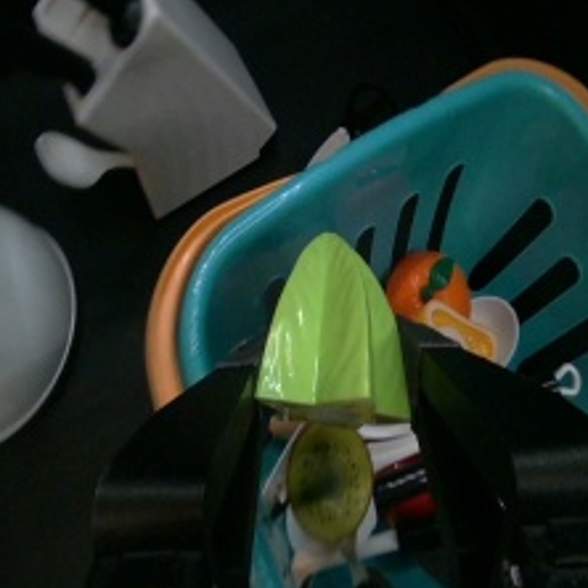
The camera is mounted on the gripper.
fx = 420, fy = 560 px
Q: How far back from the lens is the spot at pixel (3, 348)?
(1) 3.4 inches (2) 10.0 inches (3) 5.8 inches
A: 2
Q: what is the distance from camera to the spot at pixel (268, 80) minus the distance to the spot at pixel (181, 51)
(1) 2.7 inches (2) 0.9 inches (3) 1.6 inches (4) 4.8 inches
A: 4
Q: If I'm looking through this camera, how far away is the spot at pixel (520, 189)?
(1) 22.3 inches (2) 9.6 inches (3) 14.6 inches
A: 2
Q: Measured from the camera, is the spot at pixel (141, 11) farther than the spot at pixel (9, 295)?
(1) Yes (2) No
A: 2
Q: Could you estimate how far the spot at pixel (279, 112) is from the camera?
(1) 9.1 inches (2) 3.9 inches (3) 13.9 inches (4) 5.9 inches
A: 3
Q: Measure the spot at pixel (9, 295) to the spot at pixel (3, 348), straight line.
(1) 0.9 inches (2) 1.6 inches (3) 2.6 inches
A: 1
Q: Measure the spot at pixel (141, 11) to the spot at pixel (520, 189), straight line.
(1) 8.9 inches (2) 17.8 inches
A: 1
